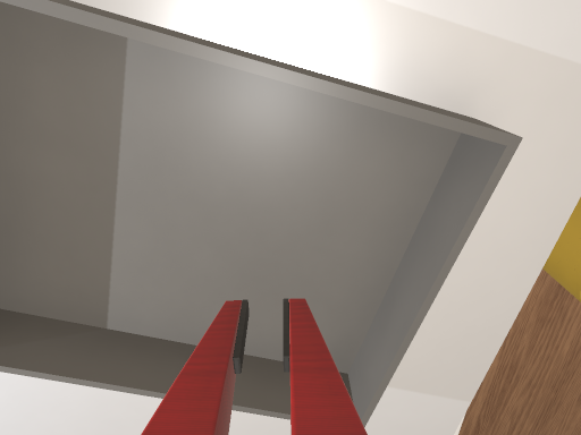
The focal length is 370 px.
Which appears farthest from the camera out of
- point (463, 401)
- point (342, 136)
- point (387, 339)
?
point (463, 401)

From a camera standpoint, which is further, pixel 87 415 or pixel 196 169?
pixel 87 415

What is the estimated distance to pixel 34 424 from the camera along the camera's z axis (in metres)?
0.33

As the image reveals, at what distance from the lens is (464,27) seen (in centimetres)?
19.5

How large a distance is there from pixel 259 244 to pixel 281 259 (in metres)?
0.02

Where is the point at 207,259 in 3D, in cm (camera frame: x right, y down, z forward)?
(-5.8, 2.9, 25.3)

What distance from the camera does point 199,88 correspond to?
20.4cm

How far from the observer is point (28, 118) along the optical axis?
21.0 centimetres

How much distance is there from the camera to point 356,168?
22.5 cm

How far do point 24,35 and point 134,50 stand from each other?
56 millimetres

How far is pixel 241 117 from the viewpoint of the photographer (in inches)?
8.31

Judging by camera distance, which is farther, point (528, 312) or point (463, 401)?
point (528, 312)

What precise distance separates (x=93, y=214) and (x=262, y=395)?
0.17 metres

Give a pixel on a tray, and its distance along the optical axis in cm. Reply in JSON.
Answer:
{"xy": [216, 206], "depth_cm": 23.5}

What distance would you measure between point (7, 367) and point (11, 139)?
0.14 metres

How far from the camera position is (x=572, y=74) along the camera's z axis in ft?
0.68

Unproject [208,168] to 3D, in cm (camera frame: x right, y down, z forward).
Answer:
(-5.0, -3.0, 22.4)

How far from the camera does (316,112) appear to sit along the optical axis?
0.21 meters
